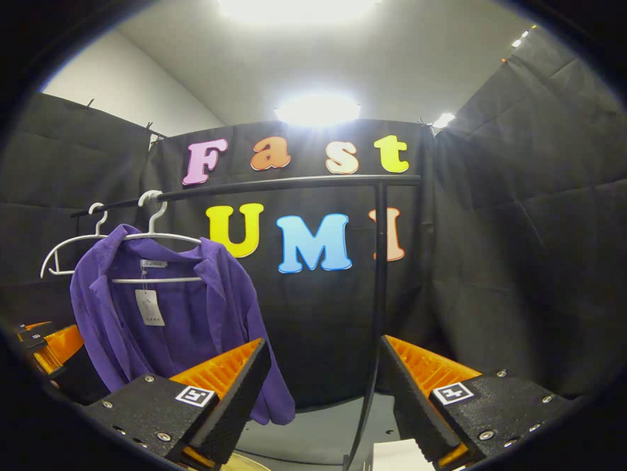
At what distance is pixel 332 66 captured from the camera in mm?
1858

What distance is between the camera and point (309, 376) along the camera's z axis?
3.359ft

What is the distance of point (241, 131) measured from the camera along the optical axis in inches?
48.42

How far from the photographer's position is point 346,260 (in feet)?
3.594

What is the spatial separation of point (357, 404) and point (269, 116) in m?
3.843

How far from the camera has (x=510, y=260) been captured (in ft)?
1.734

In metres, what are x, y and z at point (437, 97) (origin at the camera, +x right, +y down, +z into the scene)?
(1.613, -2.100, 2.135)

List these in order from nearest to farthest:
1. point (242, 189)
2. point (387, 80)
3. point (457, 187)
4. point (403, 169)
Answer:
point (242, 189), point (457, 187), point (403, 169), point (387, 80)

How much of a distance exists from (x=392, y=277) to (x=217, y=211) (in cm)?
100.8

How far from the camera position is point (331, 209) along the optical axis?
1.134m

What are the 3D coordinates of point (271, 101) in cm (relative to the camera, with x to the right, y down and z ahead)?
(-59.6, -208.0, 256.9)

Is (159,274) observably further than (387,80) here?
No

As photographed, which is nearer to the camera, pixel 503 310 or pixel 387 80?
pixel 503 310

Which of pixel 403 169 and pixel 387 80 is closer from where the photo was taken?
pixel 403 169

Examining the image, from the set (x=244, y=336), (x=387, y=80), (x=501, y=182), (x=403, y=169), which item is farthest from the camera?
(x=387, y=80)

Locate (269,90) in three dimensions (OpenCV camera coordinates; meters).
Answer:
(-0.599, -2.110, 2.309)

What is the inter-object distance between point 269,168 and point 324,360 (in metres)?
1.222

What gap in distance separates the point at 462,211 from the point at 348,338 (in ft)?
2.965

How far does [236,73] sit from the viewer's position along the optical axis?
190.2 cm

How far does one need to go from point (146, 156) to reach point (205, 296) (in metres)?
1.545

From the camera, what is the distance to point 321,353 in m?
1.047

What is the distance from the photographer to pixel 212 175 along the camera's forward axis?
1.191 m

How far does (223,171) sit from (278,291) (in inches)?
32.14
